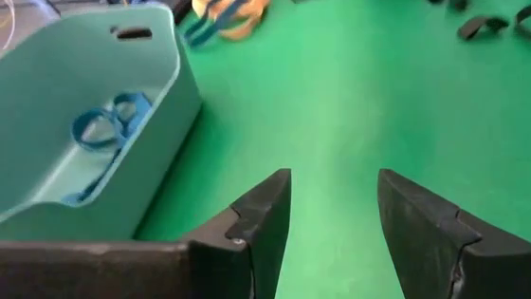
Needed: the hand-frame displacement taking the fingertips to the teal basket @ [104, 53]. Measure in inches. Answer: 10 inches left, 1 inch up and 12 inches forward.
